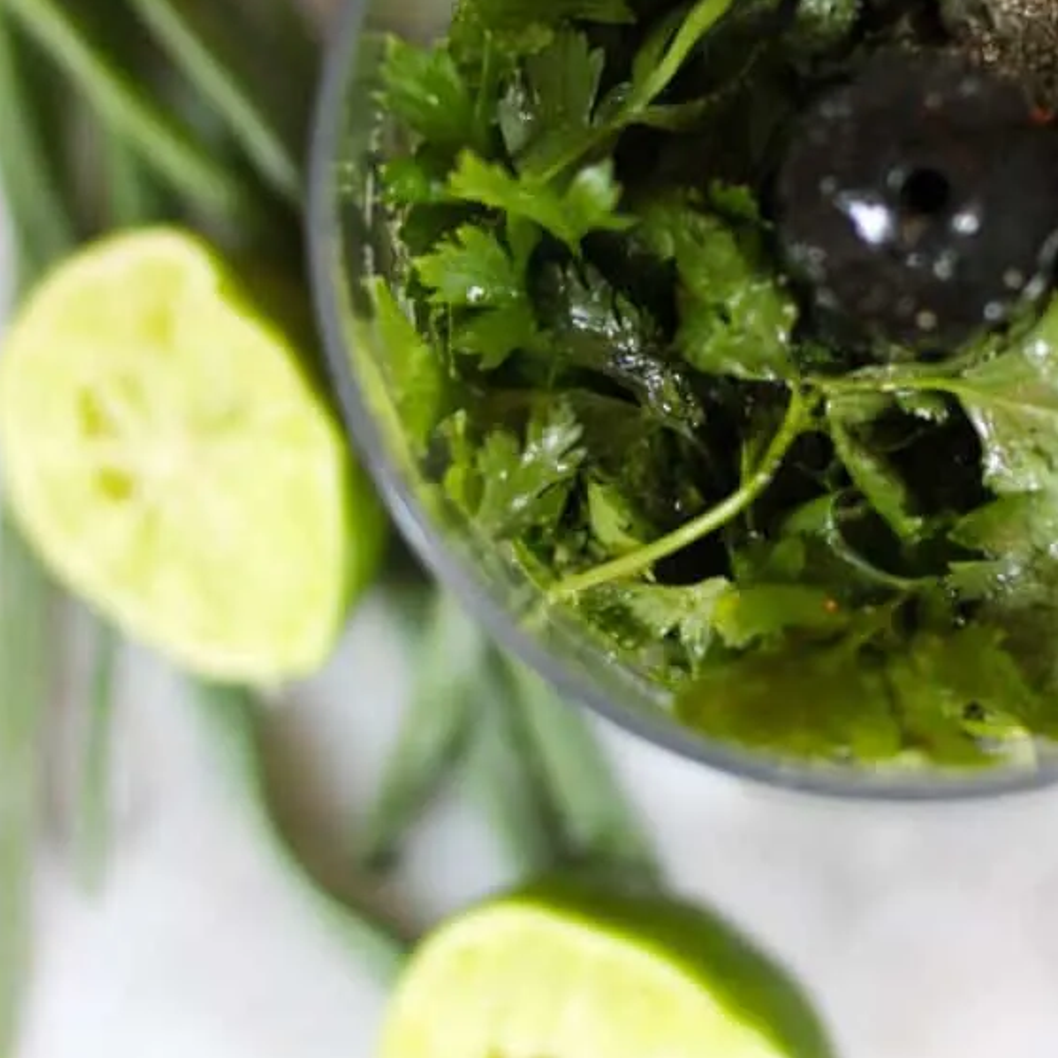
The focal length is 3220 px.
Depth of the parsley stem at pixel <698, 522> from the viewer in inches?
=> approximately 12.2 inches
